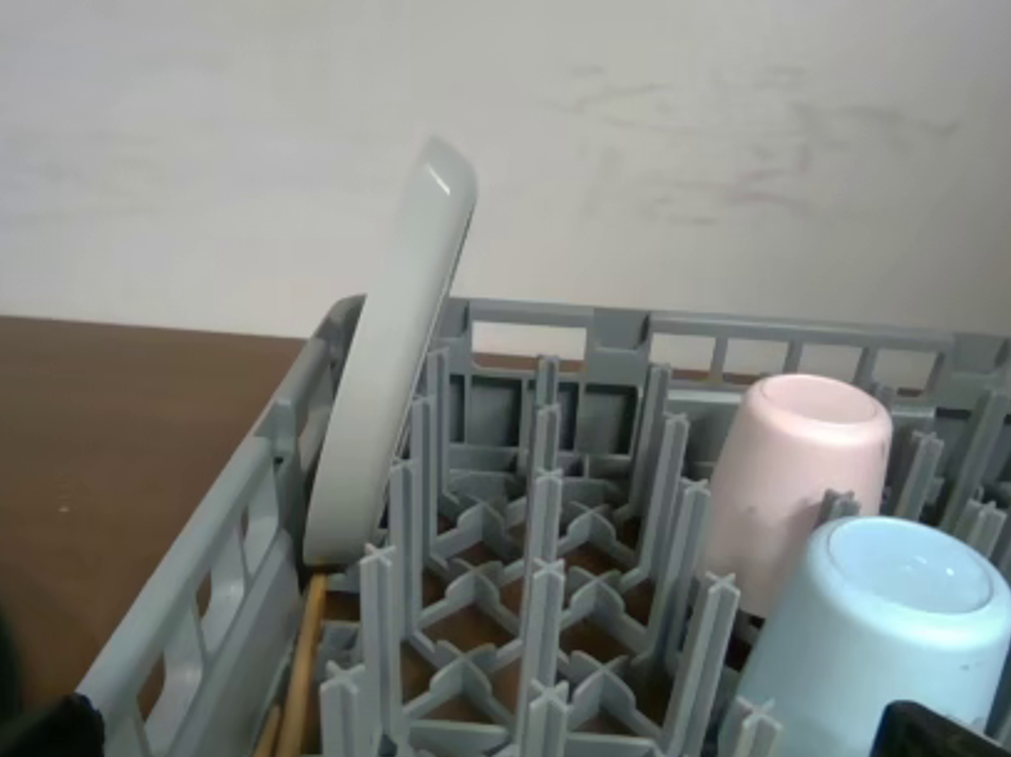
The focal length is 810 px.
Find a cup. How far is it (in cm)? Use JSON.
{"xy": [806, 445], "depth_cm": 30.4}
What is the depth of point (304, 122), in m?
0.577
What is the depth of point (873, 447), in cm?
30.6
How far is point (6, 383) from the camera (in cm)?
55.4
